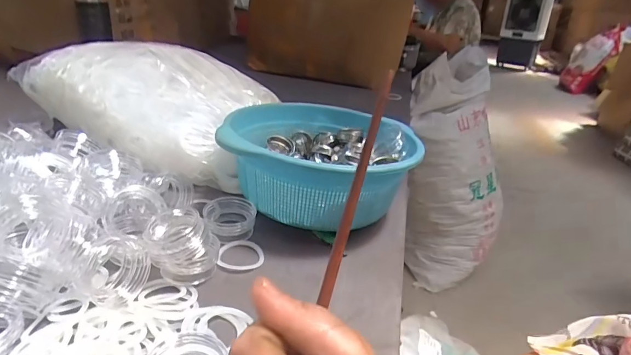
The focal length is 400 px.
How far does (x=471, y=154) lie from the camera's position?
1446 millimetres

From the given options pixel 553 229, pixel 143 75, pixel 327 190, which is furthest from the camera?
pixel 553 229

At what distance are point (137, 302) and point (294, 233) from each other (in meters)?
0.217

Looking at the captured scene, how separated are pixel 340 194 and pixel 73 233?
0.293 m

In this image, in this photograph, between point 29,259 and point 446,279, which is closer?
point 29,259

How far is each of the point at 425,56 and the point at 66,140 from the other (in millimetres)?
2250

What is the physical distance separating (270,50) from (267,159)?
1.070 m

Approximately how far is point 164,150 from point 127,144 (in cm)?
7.0

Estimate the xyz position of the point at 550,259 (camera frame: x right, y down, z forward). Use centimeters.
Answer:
(101.9, 35.7, 173.7)

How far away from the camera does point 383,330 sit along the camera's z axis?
418 millimetres

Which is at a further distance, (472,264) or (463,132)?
(472,264)

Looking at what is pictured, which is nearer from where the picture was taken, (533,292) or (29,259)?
(29,259)

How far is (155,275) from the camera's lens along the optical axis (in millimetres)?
445

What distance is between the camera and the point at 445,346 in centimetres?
87.1

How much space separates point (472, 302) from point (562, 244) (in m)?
0.617

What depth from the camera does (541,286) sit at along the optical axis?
1639 mm

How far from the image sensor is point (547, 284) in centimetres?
164.9

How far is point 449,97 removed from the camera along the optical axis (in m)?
1.407

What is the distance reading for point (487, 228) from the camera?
1.586m

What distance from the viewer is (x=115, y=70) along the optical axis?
0.672m

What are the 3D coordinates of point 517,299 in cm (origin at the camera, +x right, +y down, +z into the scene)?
(79.7, 48.3, 158.3)

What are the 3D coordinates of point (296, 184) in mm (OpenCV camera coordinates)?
(-23, 8, 495)

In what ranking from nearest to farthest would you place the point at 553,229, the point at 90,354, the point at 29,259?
the point at 90,354
the point at 29,259
the point at 553,229
